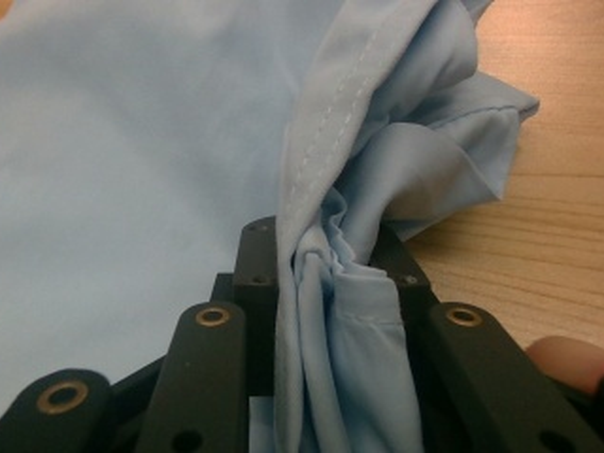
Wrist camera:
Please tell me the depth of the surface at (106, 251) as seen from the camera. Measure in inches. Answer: 4.7 inches.
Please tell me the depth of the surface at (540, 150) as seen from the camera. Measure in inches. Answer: 5.1 inches.
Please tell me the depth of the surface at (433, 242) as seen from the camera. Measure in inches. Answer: 4.5 inches.
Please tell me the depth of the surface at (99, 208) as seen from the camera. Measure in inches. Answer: 5.1 inches.
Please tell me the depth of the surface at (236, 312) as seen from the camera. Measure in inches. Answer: 2.8 inches.
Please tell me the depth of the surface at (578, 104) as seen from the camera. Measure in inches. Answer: 5.4 inches.
